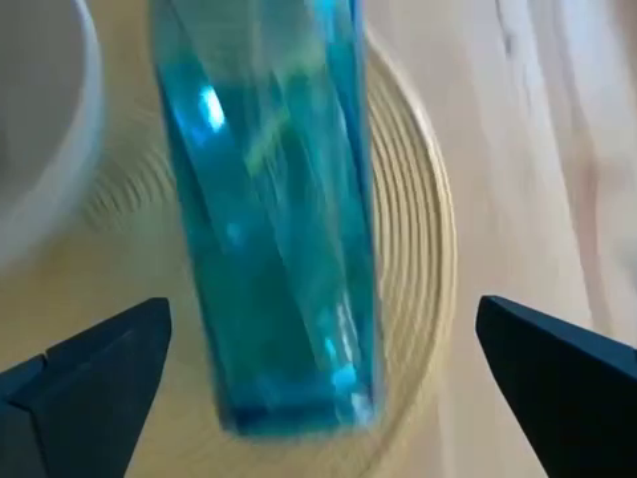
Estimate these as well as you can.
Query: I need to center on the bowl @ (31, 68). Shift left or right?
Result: left
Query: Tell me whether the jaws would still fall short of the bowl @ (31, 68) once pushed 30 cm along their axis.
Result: nope
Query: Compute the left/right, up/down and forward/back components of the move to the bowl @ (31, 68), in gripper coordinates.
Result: left: 13.9 cm, up: 6.1 cm and forward: 13.3 cm
